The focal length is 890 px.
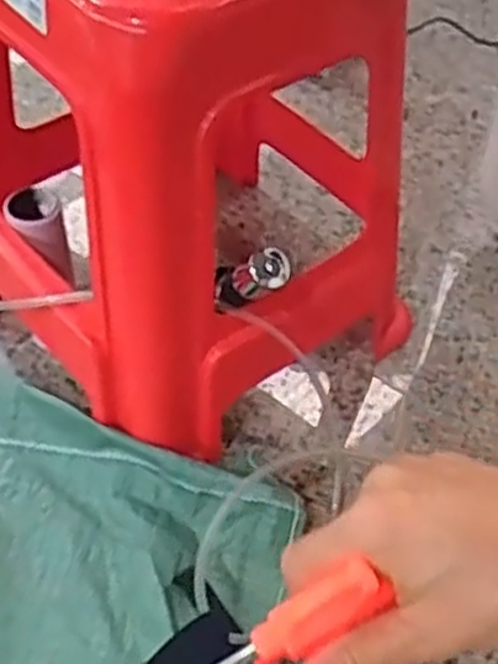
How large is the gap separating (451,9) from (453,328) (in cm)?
74.2

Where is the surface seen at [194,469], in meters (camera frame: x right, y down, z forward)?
(-0.055, 0.139, 0.905)

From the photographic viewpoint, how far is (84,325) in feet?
2.863

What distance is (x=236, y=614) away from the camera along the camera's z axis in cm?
88.4

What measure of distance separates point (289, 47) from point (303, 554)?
1.816 ft

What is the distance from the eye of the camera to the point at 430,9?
1595 millimetres

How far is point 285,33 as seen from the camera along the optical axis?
775mm

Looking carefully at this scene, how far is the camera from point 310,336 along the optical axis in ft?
3.035

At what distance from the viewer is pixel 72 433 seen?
0.959 metres

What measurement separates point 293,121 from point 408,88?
1.308 ft

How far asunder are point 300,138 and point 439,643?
0.845 meters

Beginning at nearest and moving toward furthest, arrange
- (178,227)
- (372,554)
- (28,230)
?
(372,554) → (178,227) → (28,230)

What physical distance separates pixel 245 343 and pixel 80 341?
16.5cm

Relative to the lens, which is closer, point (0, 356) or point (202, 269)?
point (202, 269)

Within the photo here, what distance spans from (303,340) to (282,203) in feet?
1.331

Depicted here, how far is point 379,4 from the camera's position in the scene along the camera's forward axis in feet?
2.423

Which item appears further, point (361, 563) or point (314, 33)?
point (314, 33)

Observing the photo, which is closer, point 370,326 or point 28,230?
point 28,230

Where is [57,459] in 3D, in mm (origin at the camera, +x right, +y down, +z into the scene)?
(-205, 137, 963)

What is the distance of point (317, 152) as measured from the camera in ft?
3.571

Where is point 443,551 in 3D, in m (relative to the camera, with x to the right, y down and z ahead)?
(0.072, 0.081, 0.325)

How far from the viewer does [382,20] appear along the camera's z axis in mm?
756

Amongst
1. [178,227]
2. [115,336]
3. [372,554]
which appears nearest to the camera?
[372,554]
